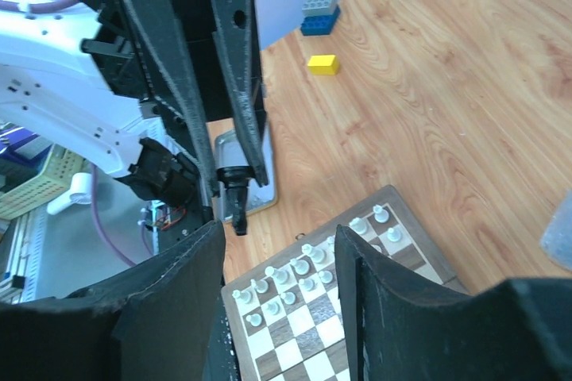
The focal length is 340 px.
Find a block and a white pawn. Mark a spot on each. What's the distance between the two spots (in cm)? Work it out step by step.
Block: pixel (322, 63), depth ≈ 61.5 cm
White pawn: pixel (380, 212), depth ≈ 42.9 cm
Offset in the image plane ≈ 26.2 cm
Depth offset = 61.5 − 42.9 = 18.6 cm
Total distance = √(offset in the image plane² + depth offset²) = √(26.2² + 18.6²) = 32.1 cm
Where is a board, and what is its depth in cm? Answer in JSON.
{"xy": [289, 348], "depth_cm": 42.0}
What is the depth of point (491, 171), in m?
0.430
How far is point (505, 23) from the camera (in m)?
0.513
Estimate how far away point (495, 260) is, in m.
0.386
